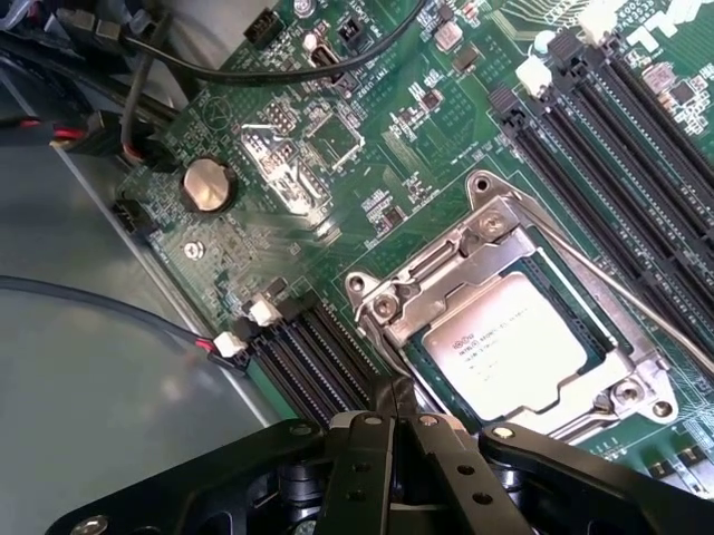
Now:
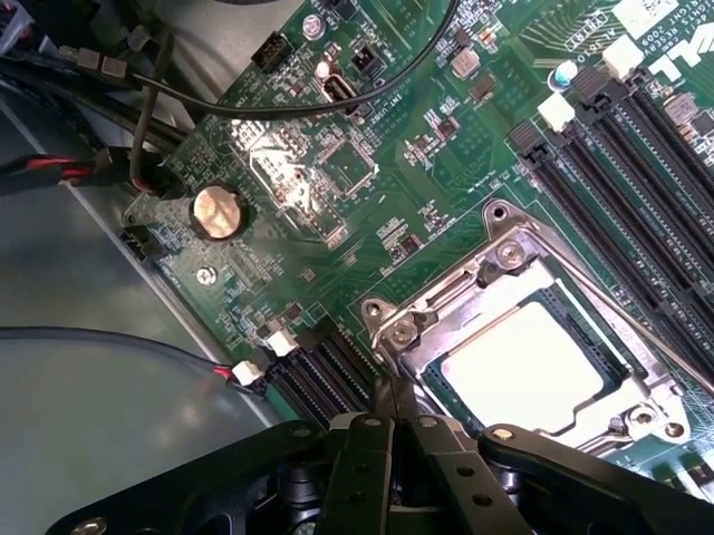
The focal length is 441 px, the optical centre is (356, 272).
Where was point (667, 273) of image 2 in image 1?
[650, 242]
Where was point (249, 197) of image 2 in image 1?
[238, 171]
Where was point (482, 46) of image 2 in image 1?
[465, 20]
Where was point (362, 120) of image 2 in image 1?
[348, 94]
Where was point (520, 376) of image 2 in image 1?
[503, 349]
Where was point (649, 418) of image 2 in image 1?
[635, 394]
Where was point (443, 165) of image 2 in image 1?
[427, 137]
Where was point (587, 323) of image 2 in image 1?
[571, 296]
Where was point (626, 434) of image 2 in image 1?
[612, 412]
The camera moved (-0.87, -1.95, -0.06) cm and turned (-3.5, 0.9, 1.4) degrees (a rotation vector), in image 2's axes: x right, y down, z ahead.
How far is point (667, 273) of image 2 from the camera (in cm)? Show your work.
In image 1: (650, 242)
Lens distortion: small
With the camera's turn undone = (650, 242) rotated by (3.5, -0.9, -1.4) degrees = (641, 208)
Disparity in y = 208 - 273 = -65 px
Pixels from centre = 208 - 272 = -64 px
Depth = (focal length * move down - pixels from centre * move ahead) / disparity = (441 * (-1.95) - (-64) * (-0.06)) / (-65) = (-859.95 - 3.84) / (-65) = -863.79 / (-65) = 13.3 cm
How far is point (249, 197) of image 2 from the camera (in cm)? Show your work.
In image 1: (238, 171)
Lens distortion: small
With the camera's turn undone = (238, 171) rotated by (3.5, -0.9, -1.4) degrees = (226, 145)
Disparity in y = 145 - 197 = -52 px
Pixels from centre = 145 - 272 = -127 px
Depth = (focal length * move down - pixels from centre * move ahead) / disparity = (441 * (-1.95) - (-127) * (-0.06)) / (-52) = (-859.95 - 7.62) / (-52) = -867.57 / (-52) = 16.7 cm
